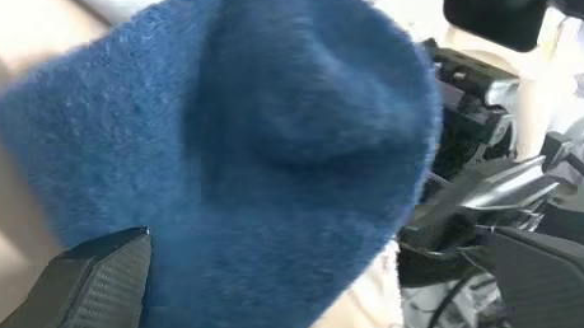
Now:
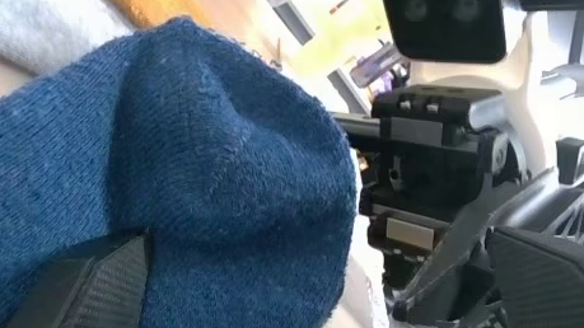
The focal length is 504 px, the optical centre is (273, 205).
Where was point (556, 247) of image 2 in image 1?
on the gripper
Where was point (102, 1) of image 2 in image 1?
out of view
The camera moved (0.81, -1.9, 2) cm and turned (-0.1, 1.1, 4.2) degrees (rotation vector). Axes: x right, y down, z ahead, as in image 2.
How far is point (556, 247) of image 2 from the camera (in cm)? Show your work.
In image 1: it moves with the camera, so can't triangulate
Depth ≈ 8.2 cm
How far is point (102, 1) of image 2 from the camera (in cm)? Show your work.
In image 1: out of view, so can't triangulate
Depth ≈ 19.5 cm
